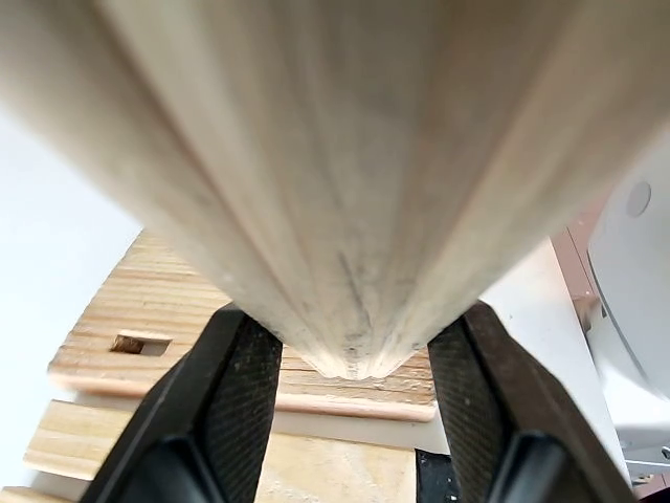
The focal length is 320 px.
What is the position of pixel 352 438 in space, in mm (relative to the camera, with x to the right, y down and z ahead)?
(5, 99, 188)

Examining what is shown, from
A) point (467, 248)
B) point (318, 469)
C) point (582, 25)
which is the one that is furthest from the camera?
point (318, 469)

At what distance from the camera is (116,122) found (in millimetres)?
39

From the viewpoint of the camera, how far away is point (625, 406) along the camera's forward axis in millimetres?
220

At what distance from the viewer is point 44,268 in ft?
0.921

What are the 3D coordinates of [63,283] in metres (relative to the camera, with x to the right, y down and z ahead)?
(-0.240, 0.011, 0.271)

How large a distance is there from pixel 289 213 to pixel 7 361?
0.994 ft

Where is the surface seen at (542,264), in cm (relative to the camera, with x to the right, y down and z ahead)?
(18.1, -0.6, 29.0)

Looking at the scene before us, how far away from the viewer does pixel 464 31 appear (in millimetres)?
31

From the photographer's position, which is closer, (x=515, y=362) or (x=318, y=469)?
(x=515, y=362)

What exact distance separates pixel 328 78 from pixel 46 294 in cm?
33.9

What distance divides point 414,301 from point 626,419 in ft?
0.852

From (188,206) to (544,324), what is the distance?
10.90 inches

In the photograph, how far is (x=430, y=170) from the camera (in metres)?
0.041

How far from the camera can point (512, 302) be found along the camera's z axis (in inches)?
10.35

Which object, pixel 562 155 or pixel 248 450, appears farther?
pixel 248 450

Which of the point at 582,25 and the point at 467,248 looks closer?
the point at 582,25

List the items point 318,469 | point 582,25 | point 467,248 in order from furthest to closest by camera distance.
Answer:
point 318,469 > point 467,248 > point 582,25

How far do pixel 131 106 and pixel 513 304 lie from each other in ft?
0.923

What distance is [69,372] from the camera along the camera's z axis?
7.72 inches

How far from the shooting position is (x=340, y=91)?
0.115 ft

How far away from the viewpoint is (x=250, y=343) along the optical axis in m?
0.070

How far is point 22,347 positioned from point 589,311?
0.432 m
